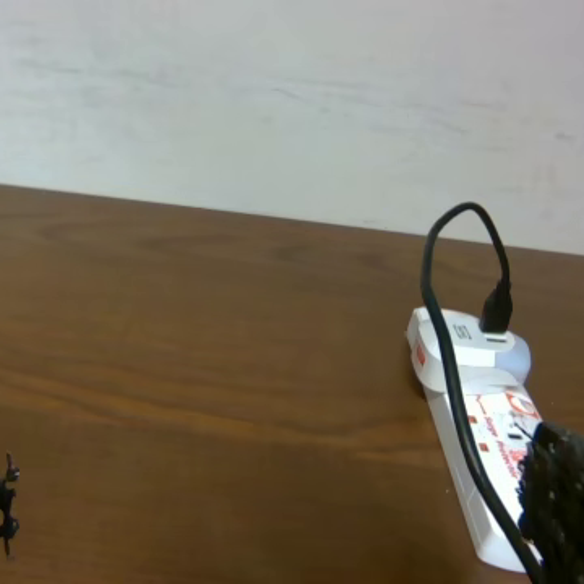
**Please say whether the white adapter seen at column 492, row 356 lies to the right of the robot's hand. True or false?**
true

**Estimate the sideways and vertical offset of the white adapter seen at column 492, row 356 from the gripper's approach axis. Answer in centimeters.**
right 15 and down 11

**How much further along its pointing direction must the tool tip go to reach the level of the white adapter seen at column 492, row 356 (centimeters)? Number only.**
21

